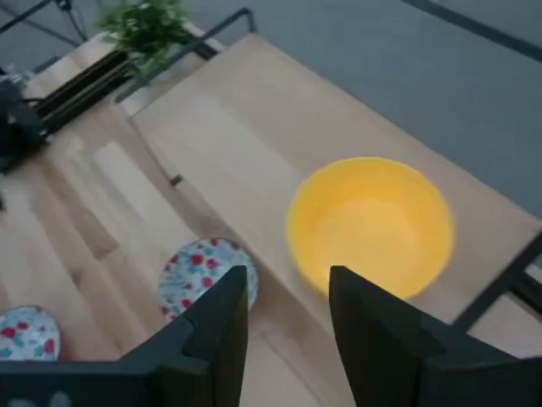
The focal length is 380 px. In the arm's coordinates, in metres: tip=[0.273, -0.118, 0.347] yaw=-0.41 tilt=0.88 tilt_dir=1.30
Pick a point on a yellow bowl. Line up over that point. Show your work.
Yellow bowl: pixel (369, 217)
Spot straight below the gripper: (314, 385)
Error right in the image ~ 0.060 m
Error up in the image ~ 0.120 m
Image right, in the arm's axes = (cos(yaw), sin(yaw)) = (cos(-0.41), sin(-0.41)) = (0.917, -0.399)
Image up, in the arm's axes = (-sin(yaw), cos(yaw)) = (0.399, 0.917)
Move = error right * image right + error up * image up = 0.060 * (0.917, -0.399) + 0.120 * (0.399, 0.917) = (0.103, 0.086) m
New position = tip + move = (0.273, -0.118) + (0.103, 0.086) = (0.376, -0.032) m
Distance to move = sqrt(0.103**2 + 0.086**2) = 0.134 m
Lined up already (within 0.02 m)? 0.134 >= 0.02, so no
